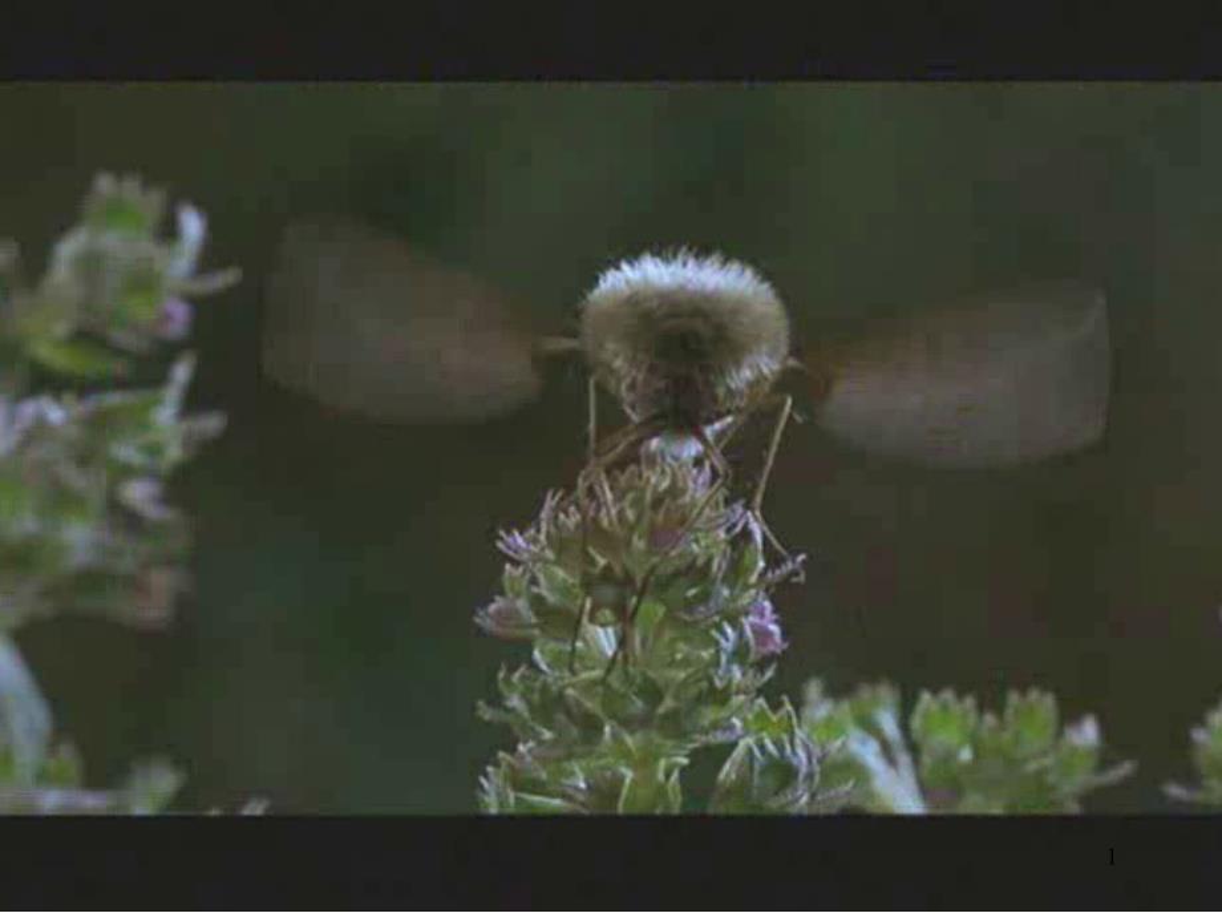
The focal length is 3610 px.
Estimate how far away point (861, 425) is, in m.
0.11
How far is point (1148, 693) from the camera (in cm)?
13.7
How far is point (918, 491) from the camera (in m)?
0.14
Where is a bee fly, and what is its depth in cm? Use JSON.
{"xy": [688, 360], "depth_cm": 10.5}
